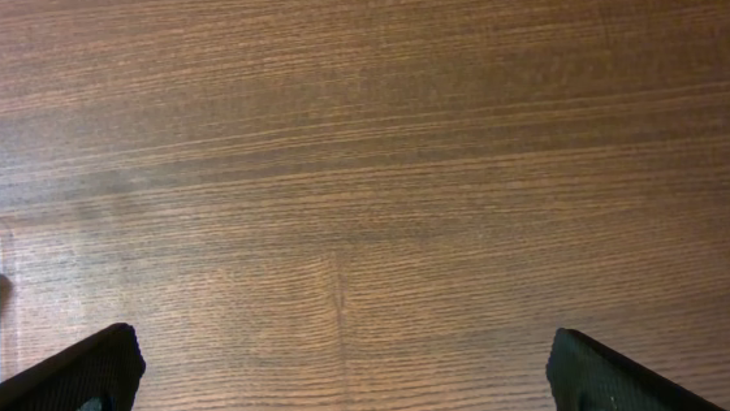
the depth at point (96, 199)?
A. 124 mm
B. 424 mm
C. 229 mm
C. 229 mm

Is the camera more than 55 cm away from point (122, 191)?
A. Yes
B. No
B. No

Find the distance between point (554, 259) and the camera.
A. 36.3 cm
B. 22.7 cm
B. 22.7 cm

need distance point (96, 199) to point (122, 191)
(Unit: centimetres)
1.5 cm

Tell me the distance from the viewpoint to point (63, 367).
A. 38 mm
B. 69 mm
B. 69 mm

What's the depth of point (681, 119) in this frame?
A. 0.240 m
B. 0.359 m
A. 0.240 m

